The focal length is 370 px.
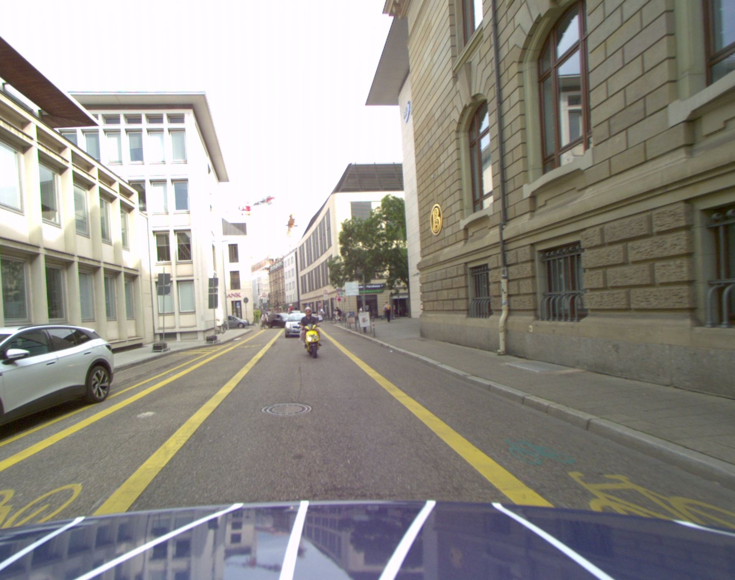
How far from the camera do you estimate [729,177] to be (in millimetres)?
5653

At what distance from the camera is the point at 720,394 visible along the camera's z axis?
18.5 ft

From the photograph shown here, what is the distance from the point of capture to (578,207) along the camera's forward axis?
322 inches

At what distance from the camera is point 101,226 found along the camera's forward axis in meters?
15.9

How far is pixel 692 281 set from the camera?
20.1 feet

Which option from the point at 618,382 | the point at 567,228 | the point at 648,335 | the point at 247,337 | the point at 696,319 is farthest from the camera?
the point at 247,337

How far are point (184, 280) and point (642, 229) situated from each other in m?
21.9

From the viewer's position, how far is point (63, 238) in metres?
12.9

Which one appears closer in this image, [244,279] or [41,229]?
[41,229]

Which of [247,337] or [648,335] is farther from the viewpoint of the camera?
[247,337]

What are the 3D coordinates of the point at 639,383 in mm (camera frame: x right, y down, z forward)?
(4234, 1538, 6755)

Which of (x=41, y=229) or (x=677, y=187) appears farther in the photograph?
(x=41, y=229)

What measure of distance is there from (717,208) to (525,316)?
448cm

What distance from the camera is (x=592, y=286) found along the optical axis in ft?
25.6

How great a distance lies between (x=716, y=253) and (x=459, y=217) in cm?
780

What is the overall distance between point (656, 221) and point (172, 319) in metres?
22.8

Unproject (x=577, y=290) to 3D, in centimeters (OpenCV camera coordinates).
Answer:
(424, 4, 874)

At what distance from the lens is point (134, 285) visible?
61.2 feet

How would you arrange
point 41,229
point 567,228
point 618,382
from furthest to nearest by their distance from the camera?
point 41,229 > point 567,228 > point 618,382

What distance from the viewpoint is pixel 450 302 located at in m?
14.4

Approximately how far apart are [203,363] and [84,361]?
6462 mm

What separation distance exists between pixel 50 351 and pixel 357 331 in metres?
20.3

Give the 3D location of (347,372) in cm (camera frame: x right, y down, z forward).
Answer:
(-63, 221, 988)
